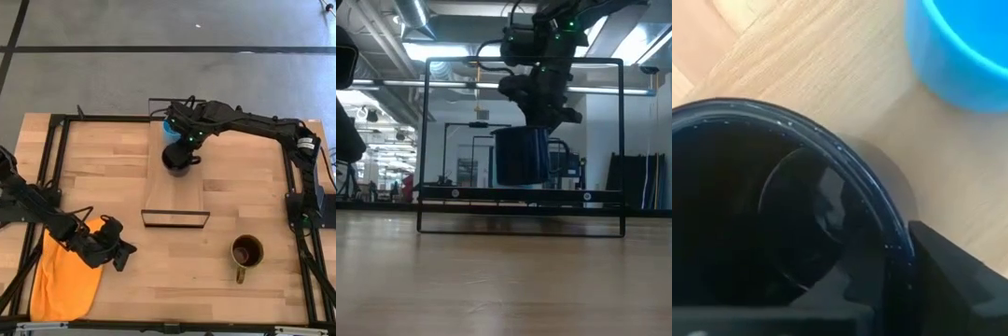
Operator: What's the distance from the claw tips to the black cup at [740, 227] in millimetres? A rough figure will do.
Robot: 76 mm
